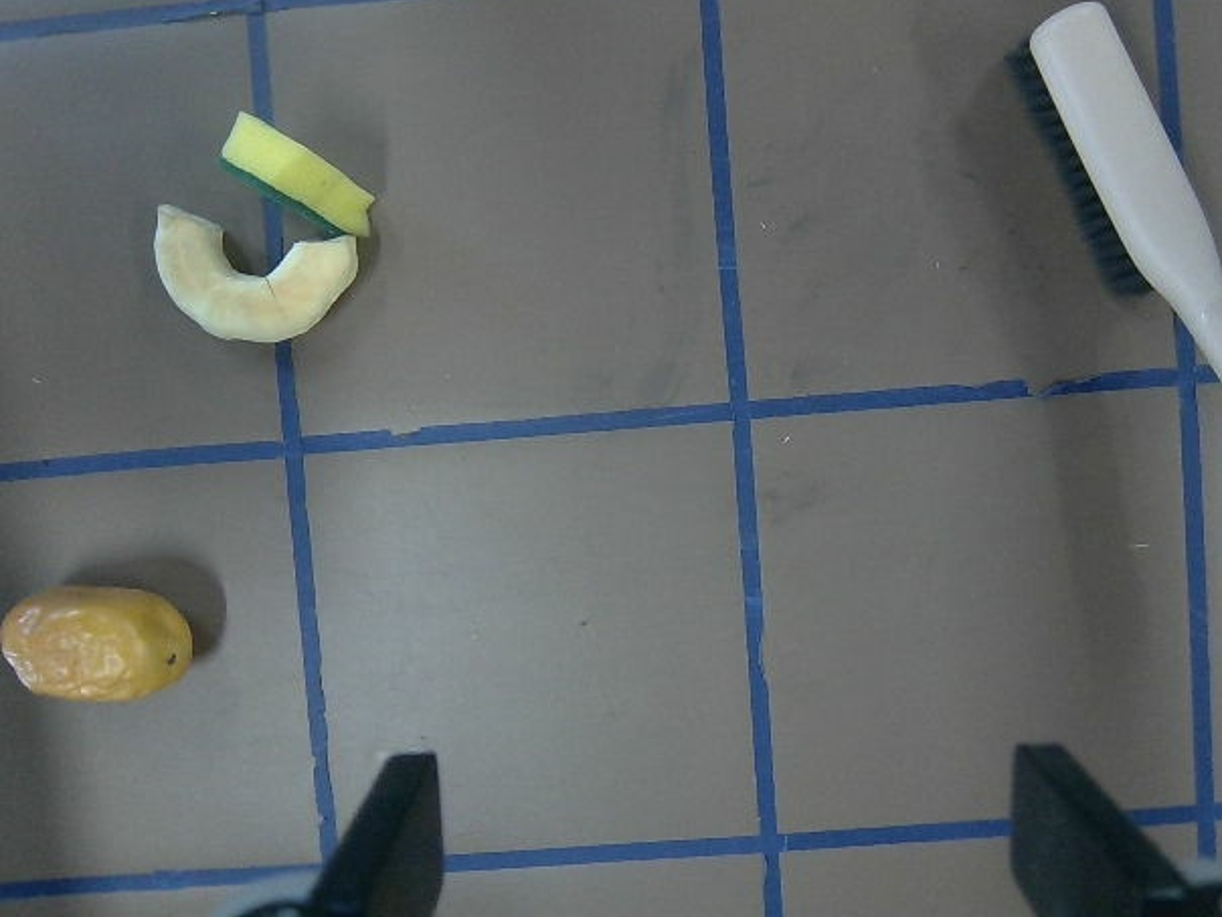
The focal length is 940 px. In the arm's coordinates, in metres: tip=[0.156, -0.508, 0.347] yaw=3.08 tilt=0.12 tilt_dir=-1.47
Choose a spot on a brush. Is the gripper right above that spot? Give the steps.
Brush: at (1133, 148)
Spot straight below the gripper: (694, 551)
Gap right in the picture ≈ 0.209 m
Gap up in the picture ≈ 0.192 m
Picture right, in the arm's axes = (cos(yaw), sin(yaw)) = (cos(3.08), sin(3.08)) = (-0.998, 0.062)
Picture up, in the arm's axes = (-sin(yaw), cos(yaw)) = (-0.062, -0.998)
Move = gap right × picture right + gap up × picture up = 0.209 × (-0.998, 0.062) + 0.192 × (-0.062, -0.998) = (-0.220, -0.179) m
Goal = tip + move = (0.156, -0.508) + (-0.220, -0.179) = (-0.064, -0.687) m
Distance to move = √((-0.220)² + (-0.179)²) = 0.284 m
Lined up (within 0.02 m)? 0.284 ≥ 0.02, so no
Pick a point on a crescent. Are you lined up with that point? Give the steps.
Crescent: at (243, 290)
Spot straight below the gripper: (694, 551)
Gap right in the picture ≈ -0.227 m
Gap up in the picture ≈ 0.140 m
Picture right, in the arm's axes = (cos(yaw), sin(yaw)) = (cos(3.08), sin(3.08)) = (-0.998, 0.062)
Picture up, in the arm's axes = (-sin(yaw), cos(yaw)) = (-0.062, -0.998)
Move = gap right × picture right + gap up × picture up = -0.227 × (-0.998, 0.062) + 0.140 × (-0.062, -0.998) = (0.218, -0.154) m
Goal = tip + move = (0.156, -0.508) + (0.218, -0.154) = (0.374, -0.662) m
Distance to move = √(0.218² + (-0.154)²) = 0.267 m
Lined up (within 0.02 m)? 0.267 ≥ 0.02, so no
